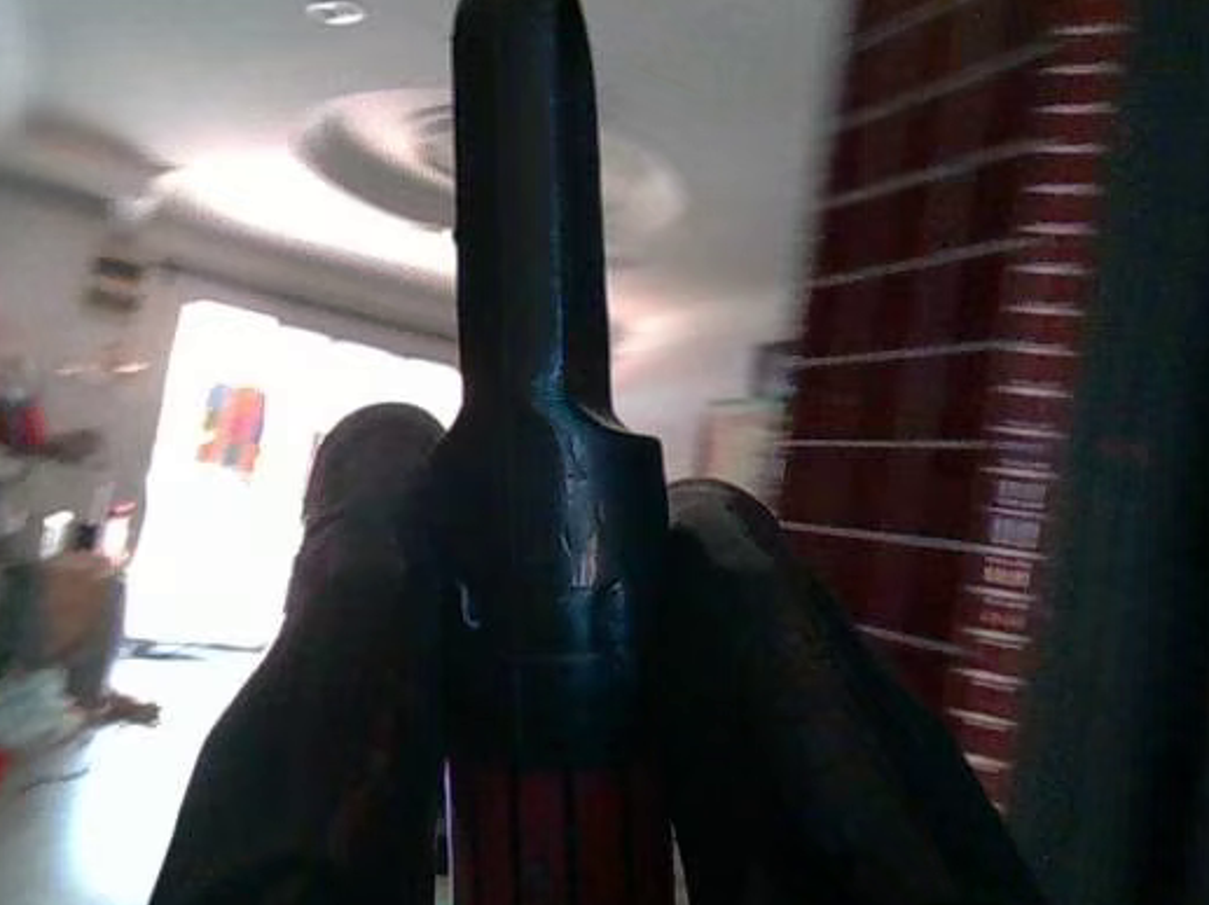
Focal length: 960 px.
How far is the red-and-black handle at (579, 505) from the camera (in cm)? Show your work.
Actual size ≈ 2.0 cm
Endpoints: (438, 509), (665, 504)
Apparent size = sqrt((665 - 438)^2 + (509 - 504)^2) = 227 px
Depth = focal length * actual size / apparent size = 960 * 2.0 / 227 = 8.5 cm
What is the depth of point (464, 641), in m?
0.083
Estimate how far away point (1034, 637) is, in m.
0.454
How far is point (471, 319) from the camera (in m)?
0.085
